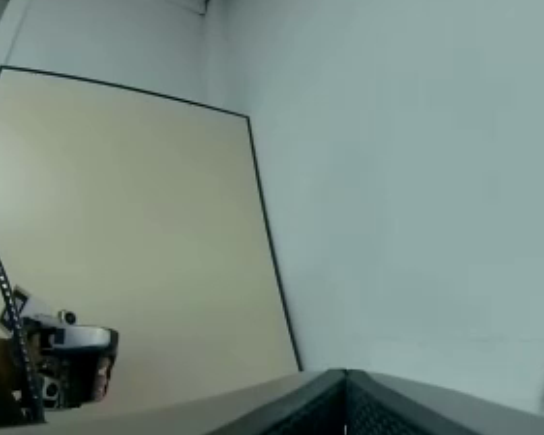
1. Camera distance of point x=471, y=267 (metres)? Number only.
0.52
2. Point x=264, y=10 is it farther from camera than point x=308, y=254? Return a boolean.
True
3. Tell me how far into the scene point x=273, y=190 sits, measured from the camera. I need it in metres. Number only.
1.07
